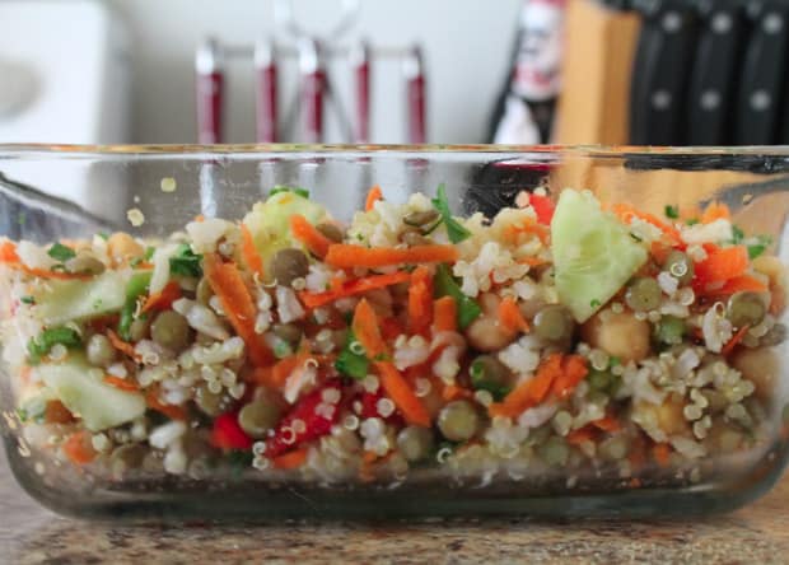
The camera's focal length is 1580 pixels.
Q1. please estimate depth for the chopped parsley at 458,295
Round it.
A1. Approximately 26 cm.

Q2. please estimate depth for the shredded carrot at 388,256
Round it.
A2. Approximately 26 cm.

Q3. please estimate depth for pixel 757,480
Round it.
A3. Approximately 28 cm.

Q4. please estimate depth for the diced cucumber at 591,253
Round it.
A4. Approximately 26 cm.

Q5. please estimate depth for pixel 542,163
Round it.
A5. Approximately 27 cm.

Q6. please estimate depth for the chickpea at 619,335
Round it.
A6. Approximately 27 cm.

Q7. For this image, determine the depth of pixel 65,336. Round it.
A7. Approximately 27 cm.

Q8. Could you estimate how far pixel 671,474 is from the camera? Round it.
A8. Approximately 28 cm.

